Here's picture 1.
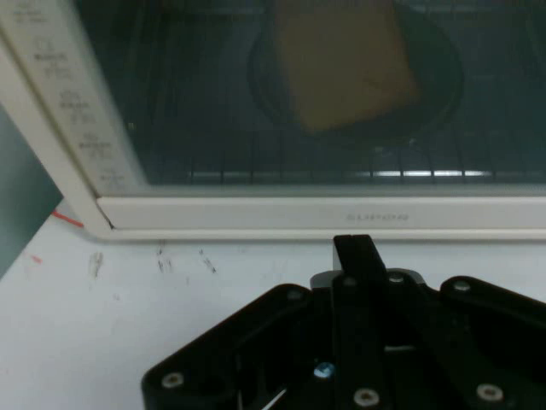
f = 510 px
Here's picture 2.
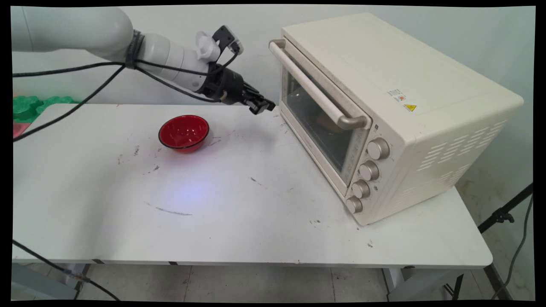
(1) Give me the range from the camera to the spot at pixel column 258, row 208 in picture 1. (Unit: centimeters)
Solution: roughly 36.8 centimetres
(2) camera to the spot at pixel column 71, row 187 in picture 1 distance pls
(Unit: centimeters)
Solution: roughly 34.7 centimetres
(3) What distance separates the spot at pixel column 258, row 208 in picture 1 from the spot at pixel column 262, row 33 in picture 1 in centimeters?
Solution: roughly 13.4 centimetres
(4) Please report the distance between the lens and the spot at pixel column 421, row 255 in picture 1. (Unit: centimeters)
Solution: roughly 40.4 centimetres
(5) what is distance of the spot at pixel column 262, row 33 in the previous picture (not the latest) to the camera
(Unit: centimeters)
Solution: roughly 27.0 centimetres
